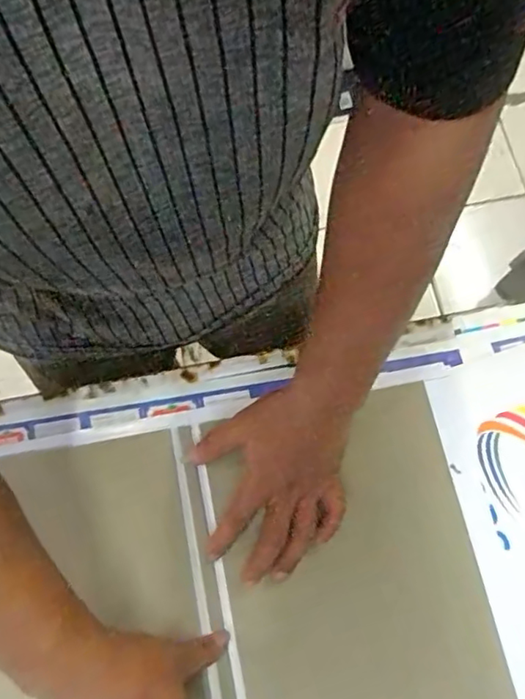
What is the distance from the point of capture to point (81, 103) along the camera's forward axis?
246mm

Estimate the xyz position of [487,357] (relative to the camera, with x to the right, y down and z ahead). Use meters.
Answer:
(0.208, 0.009, 0.530)

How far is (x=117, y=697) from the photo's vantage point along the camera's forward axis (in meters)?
0.333

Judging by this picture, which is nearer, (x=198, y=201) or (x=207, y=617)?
(x=198, y=201)

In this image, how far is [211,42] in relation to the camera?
229mm

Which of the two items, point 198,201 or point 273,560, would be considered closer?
point 198,201

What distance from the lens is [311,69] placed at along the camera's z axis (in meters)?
0.242

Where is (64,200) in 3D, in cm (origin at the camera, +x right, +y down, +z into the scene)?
(-9.4, -6.9, 27.7)

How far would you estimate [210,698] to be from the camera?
42.2 cm

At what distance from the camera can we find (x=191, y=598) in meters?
0.449

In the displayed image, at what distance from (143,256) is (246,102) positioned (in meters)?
0.120

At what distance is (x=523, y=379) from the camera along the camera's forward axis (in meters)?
0.523

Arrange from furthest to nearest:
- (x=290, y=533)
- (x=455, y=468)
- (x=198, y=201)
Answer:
(x=455, y=468) > (x=290, y=533) > (x=198, y=201)

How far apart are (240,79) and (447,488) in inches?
14.63

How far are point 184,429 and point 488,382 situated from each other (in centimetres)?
27.8

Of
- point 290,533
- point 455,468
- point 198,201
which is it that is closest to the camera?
point 198,201

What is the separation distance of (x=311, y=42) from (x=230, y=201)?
0.367 ft

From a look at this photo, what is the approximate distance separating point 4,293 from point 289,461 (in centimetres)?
26.7

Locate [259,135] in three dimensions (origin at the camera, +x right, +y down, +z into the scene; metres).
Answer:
(-0.001, -0.100, 0.281)

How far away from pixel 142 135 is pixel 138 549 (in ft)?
1.088

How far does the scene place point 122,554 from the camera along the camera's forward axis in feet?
1.522

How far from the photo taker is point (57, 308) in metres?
0.471

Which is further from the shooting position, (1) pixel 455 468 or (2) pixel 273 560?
(1) pixel 455 468
